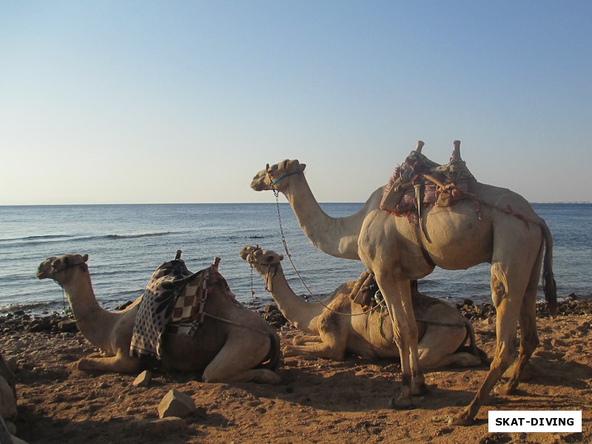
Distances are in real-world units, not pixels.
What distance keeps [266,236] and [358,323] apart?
38.7m

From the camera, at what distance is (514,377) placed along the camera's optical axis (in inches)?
220

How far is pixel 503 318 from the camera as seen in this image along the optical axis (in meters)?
4.83

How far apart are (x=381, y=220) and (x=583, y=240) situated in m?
39.9

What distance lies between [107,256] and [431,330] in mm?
24424

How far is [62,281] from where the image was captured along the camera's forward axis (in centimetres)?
770

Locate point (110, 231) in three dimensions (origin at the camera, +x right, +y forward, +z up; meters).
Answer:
(-18.48, 50.97, -1.00)

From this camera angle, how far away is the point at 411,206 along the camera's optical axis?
541cm

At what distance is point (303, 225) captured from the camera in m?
6.73

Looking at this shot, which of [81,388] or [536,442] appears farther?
[81,388]

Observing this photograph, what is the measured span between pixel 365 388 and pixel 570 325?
542 centimetres

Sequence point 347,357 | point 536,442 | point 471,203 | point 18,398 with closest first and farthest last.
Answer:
point 536,442, point 471,203, point 18,398, point 347,357

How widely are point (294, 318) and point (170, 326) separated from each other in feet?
8.52

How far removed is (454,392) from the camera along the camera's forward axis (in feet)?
19.4

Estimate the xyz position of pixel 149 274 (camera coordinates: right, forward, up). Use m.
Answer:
(-6.18, 21.62, -2.24)

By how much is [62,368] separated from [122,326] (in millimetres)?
1287

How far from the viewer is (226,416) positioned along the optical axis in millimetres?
5438

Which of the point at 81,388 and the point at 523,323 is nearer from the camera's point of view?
the point at 523,323

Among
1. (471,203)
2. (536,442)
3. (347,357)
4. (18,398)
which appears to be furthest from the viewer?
(347,357)

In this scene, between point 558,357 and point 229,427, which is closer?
point 229,427

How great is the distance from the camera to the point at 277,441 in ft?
15.3

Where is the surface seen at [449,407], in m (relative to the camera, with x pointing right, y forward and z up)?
(1.62, 5.39, -1.95)

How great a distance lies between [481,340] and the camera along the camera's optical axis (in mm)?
8664
